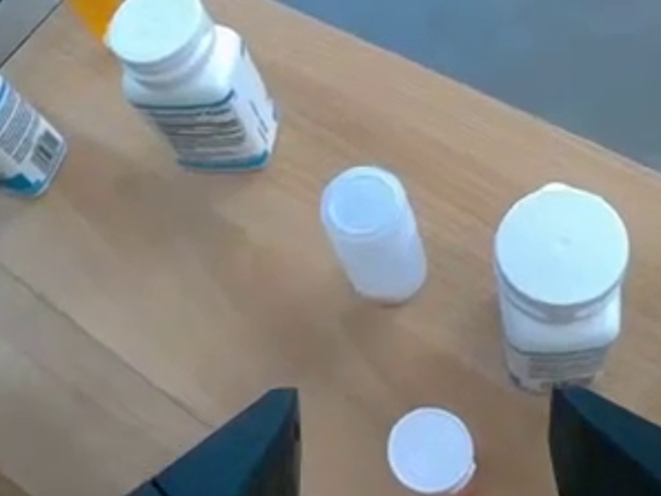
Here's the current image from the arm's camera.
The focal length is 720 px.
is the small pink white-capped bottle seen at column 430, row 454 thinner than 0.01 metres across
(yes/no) No
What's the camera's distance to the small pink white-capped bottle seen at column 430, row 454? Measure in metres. 0.221
